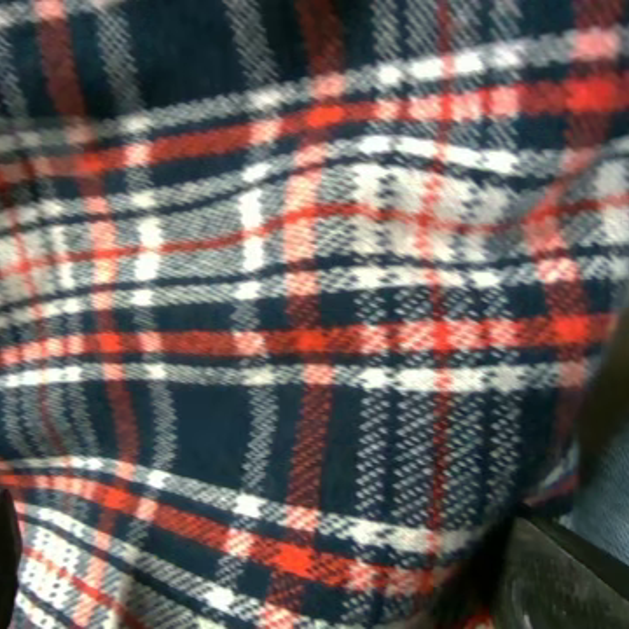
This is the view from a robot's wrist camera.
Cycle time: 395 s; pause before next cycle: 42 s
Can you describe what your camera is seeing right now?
I see a close-up of rumpled fabric filling most of the view, with dark, blurry shapes at the lower right and lower left edges.
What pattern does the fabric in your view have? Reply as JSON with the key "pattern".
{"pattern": "plaid"}
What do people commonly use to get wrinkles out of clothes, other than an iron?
A garment steamer
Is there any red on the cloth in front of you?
Yes, there is red on the cloth.
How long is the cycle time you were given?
The cycle time is 395 s.
